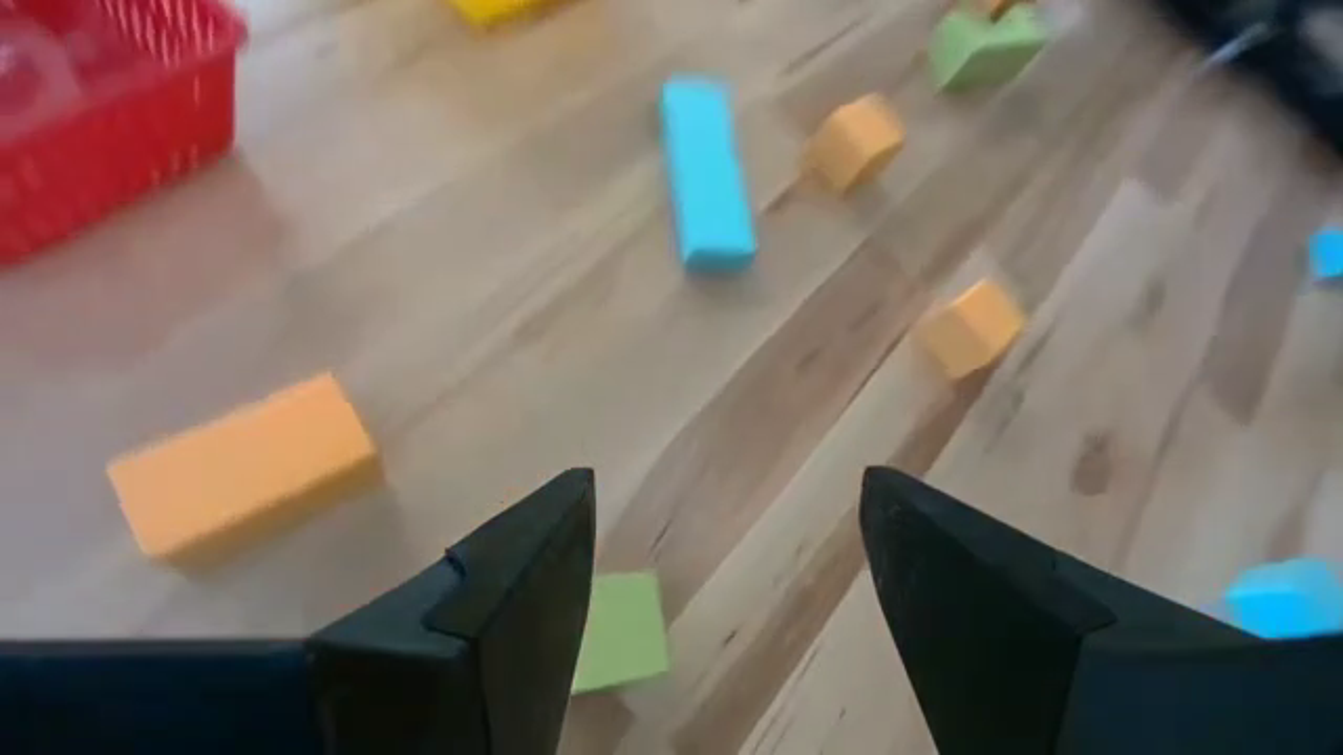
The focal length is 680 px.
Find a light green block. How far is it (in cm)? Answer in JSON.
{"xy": [981, 51], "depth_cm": 36.9}
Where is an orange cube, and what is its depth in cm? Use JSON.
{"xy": [972, 328], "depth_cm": 28.8}
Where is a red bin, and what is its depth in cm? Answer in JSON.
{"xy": [80, 166], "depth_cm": 19.3}
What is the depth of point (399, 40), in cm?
28.4
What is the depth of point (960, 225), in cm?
35.0
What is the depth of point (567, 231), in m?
0.28
